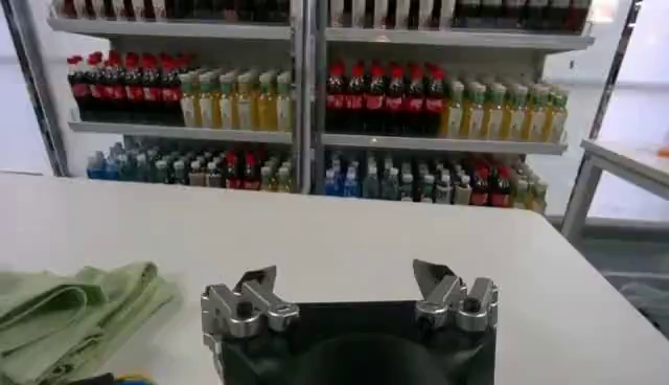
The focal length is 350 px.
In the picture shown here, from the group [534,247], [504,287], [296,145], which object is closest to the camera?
[504,287]

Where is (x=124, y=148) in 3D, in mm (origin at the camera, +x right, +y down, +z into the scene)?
(-980, -235, 1576)

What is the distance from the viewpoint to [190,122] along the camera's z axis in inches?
51.75

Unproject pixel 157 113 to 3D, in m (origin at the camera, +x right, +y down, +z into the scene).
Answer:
(-0.704, -0.333, 1.336)

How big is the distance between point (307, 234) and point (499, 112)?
3.313 feet

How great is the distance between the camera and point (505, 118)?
1.229 m

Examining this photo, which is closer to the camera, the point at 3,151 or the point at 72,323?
the point at 72,323

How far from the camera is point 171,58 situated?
4.567 ft

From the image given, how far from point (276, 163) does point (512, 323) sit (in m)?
1.210

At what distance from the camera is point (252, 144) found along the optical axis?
151.3cm

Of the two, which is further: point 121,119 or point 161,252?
point 121,119

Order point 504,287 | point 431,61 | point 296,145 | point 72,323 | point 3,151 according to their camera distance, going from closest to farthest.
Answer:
point 72,323, point 504,287, point 296,145, point 431,61, point 3,151

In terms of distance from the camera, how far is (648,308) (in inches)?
41.72

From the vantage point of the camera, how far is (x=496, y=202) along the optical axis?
4.324 ft

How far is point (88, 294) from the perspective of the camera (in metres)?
0.315

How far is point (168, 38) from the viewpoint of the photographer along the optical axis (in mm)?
1461

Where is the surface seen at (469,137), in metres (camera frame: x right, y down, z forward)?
(0.476, -0.224, 1.255)

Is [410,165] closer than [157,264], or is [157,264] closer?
[157,264]

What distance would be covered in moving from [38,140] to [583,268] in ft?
8.762

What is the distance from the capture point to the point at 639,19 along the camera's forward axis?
1.600 m

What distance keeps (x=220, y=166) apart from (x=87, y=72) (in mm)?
582

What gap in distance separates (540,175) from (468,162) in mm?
574

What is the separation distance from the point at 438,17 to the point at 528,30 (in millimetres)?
313
